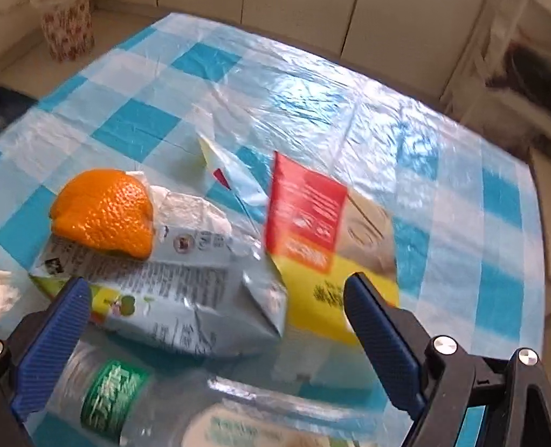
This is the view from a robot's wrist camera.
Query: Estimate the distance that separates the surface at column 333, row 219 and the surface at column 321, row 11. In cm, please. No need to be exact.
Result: 96
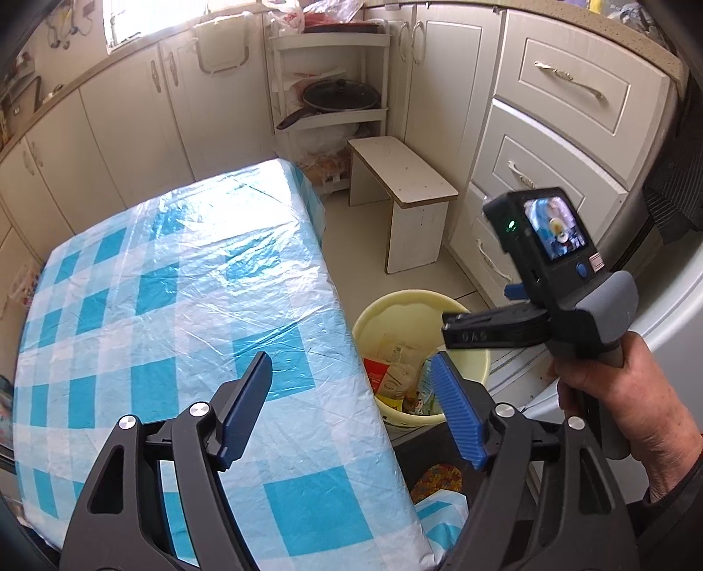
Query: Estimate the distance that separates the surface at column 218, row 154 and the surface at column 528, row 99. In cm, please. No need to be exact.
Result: 104
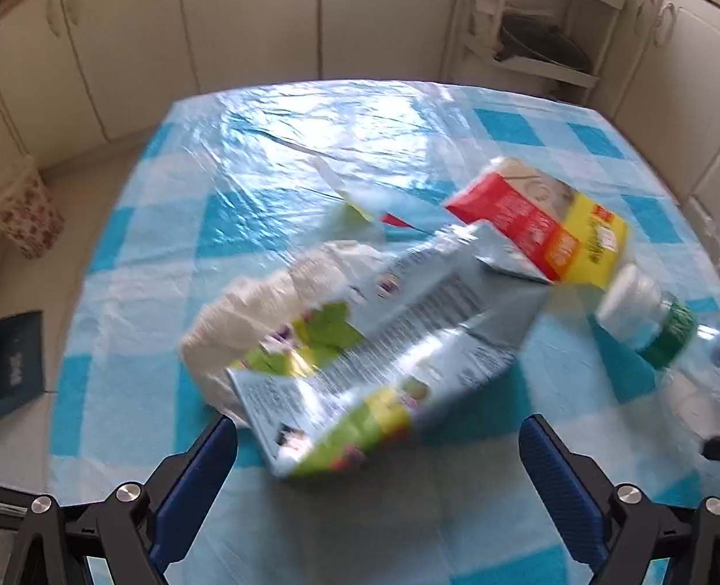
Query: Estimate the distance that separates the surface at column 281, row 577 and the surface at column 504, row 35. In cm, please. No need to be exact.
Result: 108
